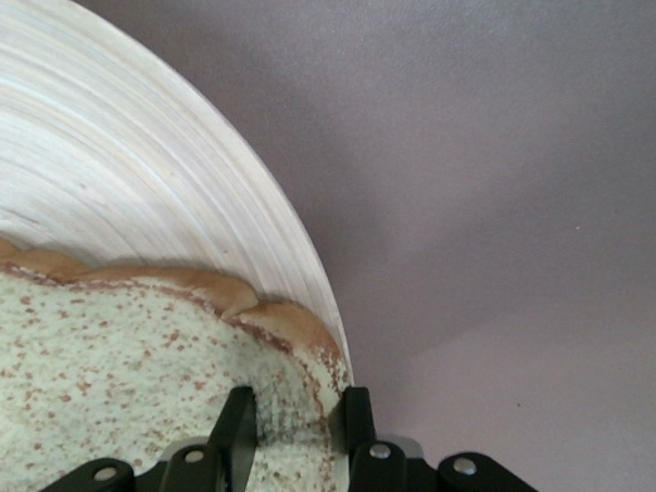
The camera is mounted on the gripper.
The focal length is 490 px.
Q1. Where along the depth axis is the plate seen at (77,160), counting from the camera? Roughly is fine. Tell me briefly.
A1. Close to 15 cm.

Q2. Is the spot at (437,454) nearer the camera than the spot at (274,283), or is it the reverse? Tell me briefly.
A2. Should be the spot at (274,283).

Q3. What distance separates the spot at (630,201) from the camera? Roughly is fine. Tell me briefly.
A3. 19 cm or so.

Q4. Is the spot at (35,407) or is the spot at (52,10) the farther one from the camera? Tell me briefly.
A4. the spot at (35,407)

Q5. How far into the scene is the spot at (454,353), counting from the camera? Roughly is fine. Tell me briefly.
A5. Close to 20 cm.

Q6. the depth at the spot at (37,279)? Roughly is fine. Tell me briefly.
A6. 14 cm, roughly.

